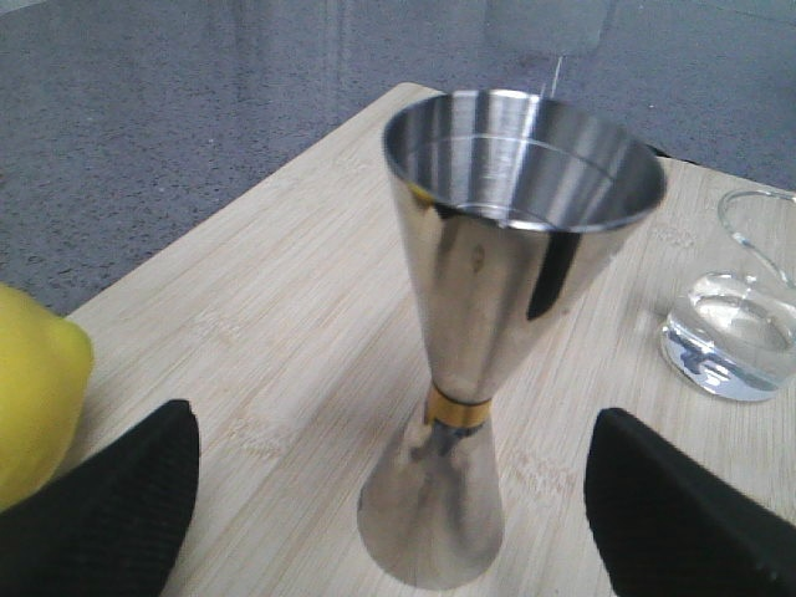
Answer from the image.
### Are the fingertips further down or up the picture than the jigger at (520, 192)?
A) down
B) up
A

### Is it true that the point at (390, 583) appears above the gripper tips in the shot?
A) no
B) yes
A

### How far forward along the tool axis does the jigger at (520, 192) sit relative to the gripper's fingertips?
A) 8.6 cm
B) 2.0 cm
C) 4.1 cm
B

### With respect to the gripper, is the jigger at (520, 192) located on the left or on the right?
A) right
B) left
A

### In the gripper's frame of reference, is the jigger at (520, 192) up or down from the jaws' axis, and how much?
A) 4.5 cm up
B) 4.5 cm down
A

